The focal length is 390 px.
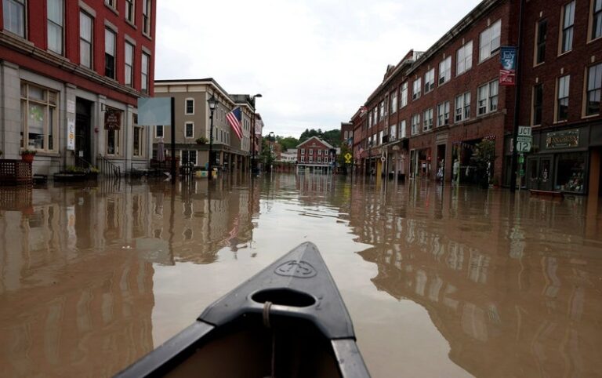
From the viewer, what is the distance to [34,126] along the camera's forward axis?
15.8 meters

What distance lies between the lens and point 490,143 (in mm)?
22016

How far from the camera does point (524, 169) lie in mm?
21203

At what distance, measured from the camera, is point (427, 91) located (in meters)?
34.2

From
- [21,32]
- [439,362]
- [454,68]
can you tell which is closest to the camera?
[439,362]

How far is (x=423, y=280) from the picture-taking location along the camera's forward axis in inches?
151

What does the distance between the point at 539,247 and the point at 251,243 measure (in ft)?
13.4

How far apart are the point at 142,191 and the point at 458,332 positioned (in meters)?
12.2

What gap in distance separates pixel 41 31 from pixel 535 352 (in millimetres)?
19006

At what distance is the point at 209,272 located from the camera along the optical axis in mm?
3900

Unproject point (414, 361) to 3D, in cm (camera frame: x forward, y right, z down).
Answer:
(227, 66, 100)

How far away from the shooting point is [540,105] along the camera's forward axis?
20094 mm

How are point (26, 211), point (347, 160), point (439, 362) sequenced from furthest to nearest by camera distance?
point (347, 160) → point (26, 211) → point (439, 362)

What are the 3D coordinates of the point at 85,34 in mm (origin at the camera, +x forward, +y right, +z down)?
(18688, -10352, -7448)

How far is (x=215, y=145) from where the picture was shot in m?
48.2

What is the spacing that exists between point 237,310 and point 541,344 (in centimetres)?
205

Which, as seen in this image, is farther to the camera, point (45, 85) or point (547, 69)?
point (547, 69)

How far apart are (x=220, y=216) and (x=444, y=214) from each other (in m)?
5.18

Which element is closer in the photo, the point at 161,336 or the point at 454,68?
the point at 161,336

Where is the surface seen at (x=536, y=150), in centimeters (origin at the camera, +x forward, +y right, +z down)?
(1948, 1182, -195)

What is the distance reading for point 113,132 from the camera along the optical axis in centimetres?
2188

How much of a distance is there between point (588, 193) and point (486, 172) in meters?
6.96
